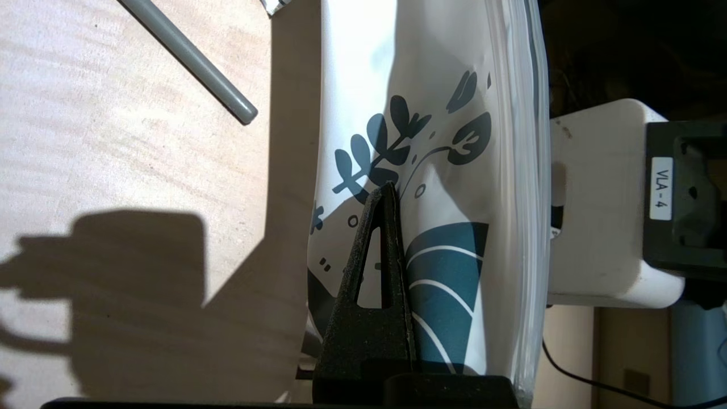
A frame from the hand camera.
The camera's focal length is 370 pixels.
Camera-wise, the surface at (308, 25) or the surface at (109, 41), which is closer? surface at (109, 41)
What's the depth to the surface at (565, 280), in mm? 256
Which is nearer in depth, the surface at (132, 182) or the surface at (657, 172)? surface at (132, 182)
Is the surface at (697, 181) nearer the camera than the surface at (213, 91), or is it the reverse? surface at (213, 91)
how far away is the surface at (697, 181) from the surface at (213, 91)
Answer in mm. 287
